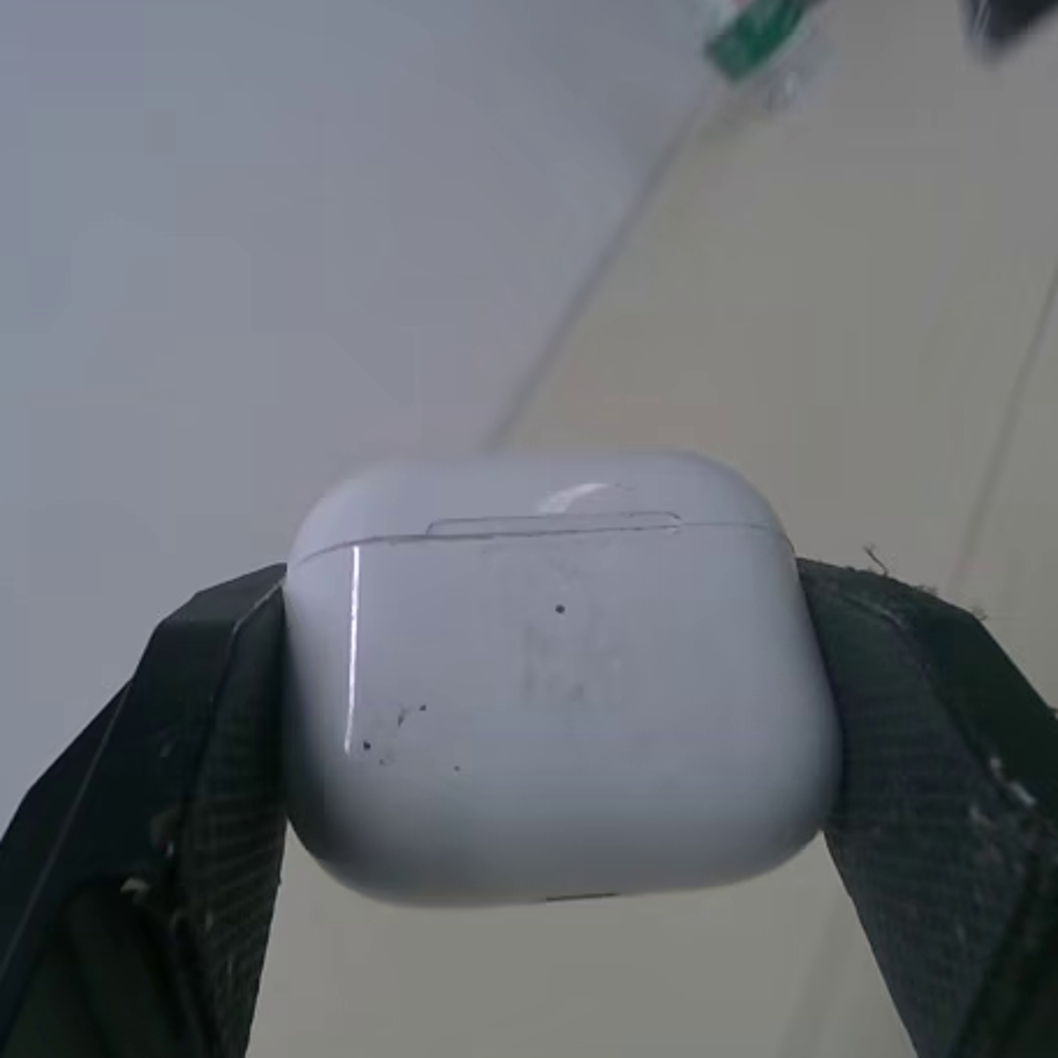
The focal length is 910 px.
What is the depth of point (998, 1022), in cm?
6.4
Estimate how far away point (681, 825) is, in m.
0.077
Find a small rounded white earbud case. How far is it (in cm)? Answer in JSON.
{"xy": [556, 684], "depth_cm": 8.0}
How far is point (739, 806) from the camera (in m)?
0.078
